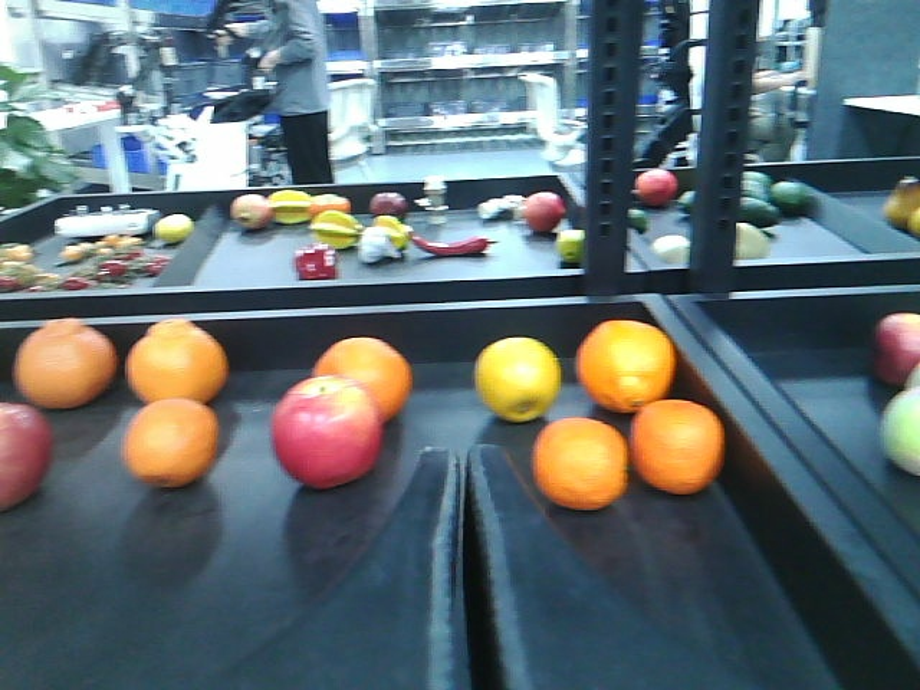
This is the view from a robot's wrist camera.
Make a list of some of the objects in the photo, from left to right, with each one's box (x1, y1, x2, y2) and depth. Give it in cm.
1. orange fruit: [13, 318, 118, 410], 76.9 cm
2. orange fruit: [122, 398, 218, 487], 60.9 cm
3. orange fruit: [125, 318, 229, 402], 74.4 cm
4. green apple: [154, 214, 194, 244], 142.3 cm
5. red apple: [230, 193, 275, 230], 148.6 cm
6. red apple: [272, 375, 384, 489], 58.7 cm
7. orange fruit: [313, 336, 413, 421], 69.5 cm
8. red apple: [369, 191, 408, 218], 145.4 cm
9. red chili pepper: [410, 234, 496, 256], 126.9 cm
10. yellow lemon: [474, 336, 562, 423], 68.2 cm
11. red apple: [522, 191, 566, 233], 134.9 cm
12. orange fruit: [532, 417, 628, 510], 55.1 cm
13. orange fruit: [575, 319, 677, 413], 68.9 cm
14. orange fruit: [630, 400, 724, 494], 56.8 cm
15. red apple: [634, 168, 678, 207], 149.7 cm
16. red apple: [873, 312, 920, 387], 73.6 cm
17. green apple: [880, 388, 920, 476], 60.0 cm

